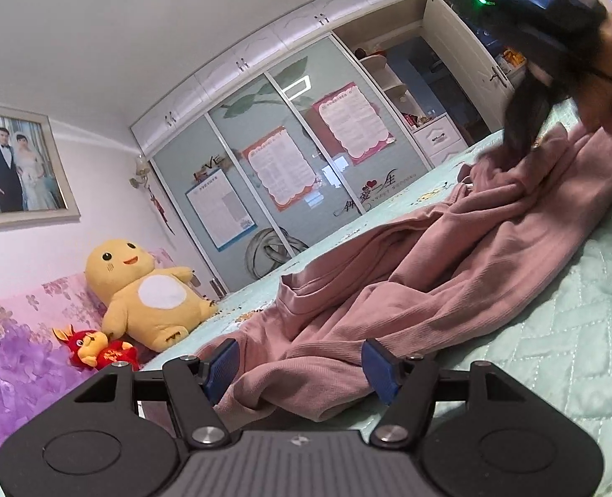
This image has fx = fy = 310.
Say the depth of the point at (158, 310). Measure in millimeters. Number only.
1128
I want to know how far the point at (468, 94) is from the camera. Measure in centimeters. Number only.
288.5
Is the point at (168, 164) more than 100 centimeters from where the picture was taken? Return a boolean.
true
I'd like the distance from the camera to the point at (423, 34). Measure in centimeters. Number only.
281.1
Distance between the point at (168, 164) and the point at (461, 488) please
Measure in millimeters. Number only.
3037
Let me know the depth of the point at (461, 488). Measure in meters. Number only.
0.042
